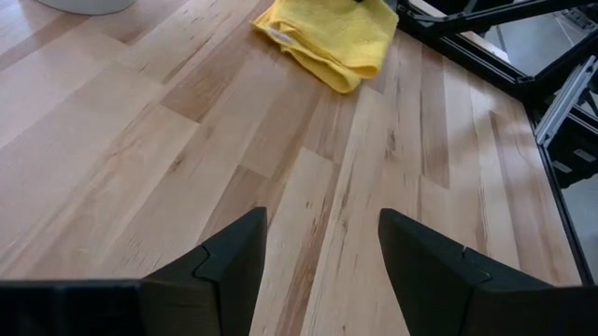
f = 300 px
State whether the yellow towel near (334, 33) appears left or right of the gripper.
Right.

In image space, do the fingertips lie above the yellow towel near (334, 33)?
No.

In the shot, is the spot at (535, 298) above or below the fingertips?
Below.

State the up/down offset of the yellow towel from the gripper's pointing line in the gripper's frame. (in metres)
0.089 m up.

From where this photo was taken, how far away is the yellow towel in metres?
0.380 m.

